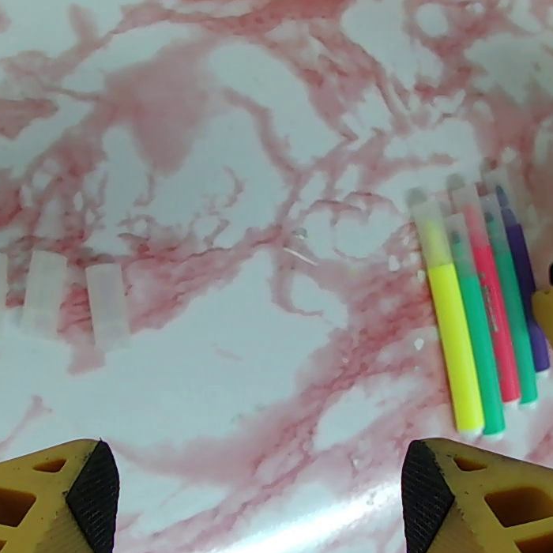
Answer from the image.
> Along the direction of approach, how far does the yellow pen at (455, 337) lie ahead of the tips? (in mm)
135 millimetres
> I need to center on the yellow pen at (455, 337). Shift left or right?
right
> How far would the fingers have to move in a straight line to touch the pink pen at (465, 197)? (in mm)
239 millimetres
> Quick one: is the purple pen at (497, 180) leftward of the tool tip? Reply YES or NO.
NO
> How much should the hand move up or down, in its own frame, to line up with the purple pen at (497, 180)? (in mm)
down: 46 millimetres
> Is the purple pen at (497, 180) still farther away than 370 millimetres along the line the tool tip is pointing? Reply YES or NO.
NO
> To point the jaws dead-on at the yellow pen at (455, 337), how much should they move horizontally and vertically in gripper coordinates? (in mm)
right: 115 millimetres and down: 99 millimetres
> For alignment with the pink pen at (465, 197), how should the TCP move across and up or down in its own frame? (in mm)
right: 132 millimetres and down: 46 millimetres
